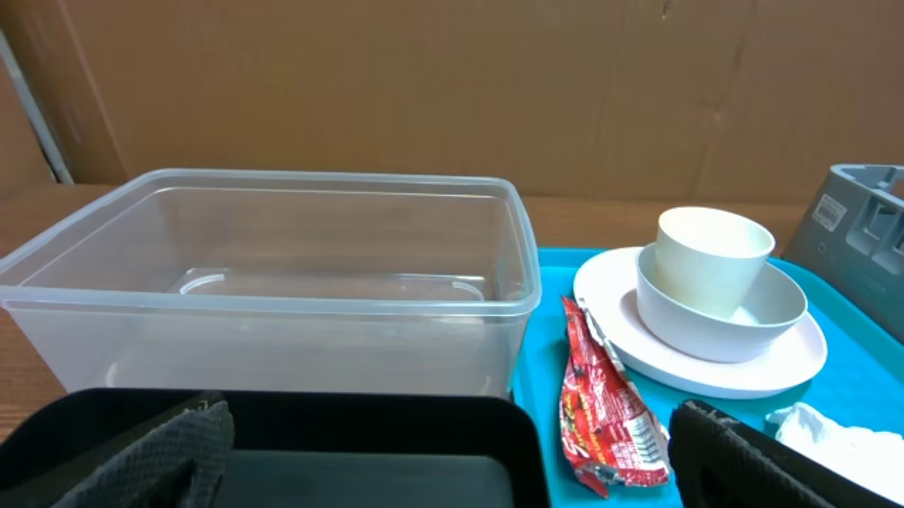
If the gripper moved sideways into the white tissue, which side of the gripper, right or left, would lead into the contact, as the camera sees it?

right

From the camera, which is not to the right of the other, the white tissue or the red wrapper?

the red wrapper

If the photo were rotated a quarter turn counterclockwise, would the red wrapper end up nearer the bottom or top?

top

